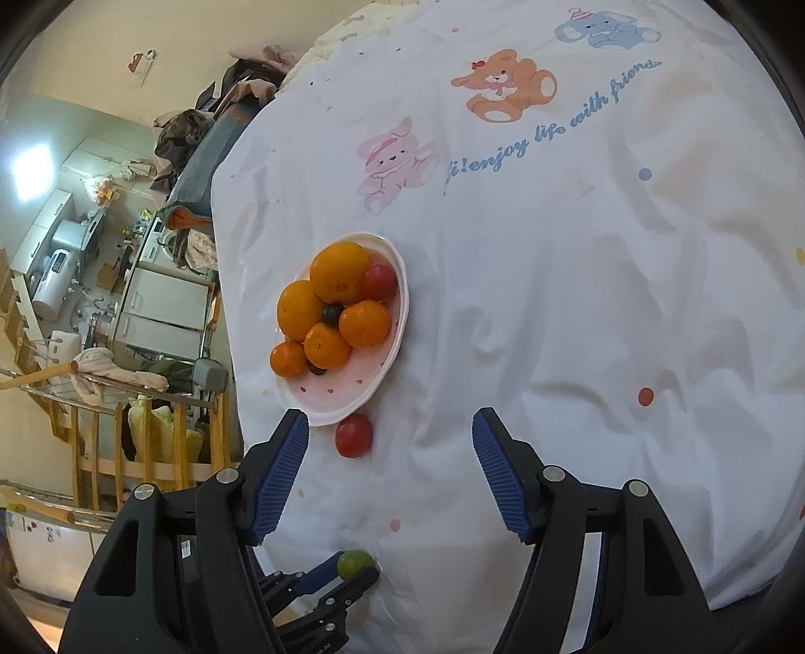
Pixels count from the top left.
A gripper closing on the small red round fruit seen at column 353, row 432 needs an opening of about 0.032 metres.
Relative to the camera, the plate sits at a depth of 0.294 metres.
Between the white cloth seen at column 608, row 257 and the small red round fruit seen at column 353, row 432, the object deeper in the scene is the small red round fruit.
